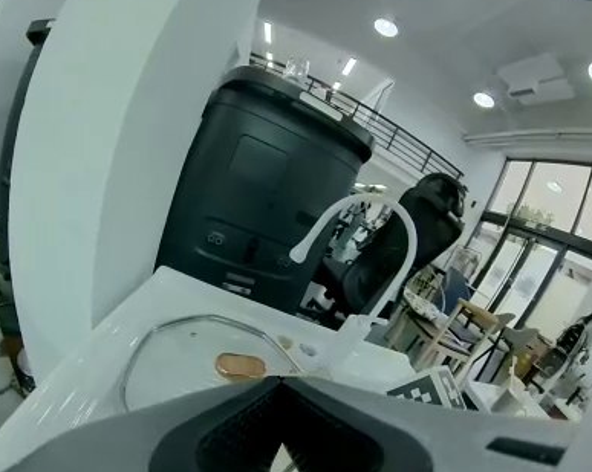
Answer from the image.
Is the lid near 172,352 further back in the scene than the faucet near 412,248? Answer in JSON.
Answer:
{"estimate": false}
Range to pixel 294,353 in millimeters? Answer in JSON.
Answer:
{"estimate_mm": 452}
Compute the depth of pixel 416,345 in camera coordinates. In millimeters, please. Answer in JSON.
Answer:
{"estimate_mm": 1293}
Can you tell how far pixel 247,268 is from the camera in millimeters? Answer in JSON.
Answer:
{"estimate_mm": 734}
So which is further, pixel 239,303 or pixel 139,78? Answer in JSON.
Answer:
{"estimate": "pixel 239,303"}
